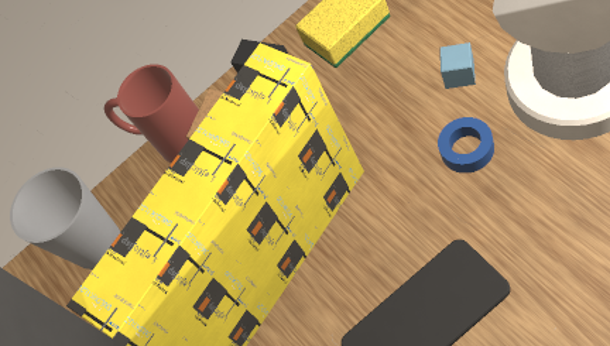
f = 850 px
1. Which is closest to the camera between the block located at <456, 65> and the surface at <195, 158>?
the surface at <195, 158>
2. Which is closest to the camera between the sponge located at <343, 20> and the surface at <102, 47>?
the sponge located at <343, 20>
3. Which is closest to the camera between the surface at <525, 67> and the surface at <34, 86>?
the surface at <525, 67>
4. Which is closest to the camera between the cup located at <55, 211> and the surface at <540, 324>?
the surface at <540, 324>
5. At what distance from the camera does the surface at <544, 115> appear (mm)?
833 millimetres
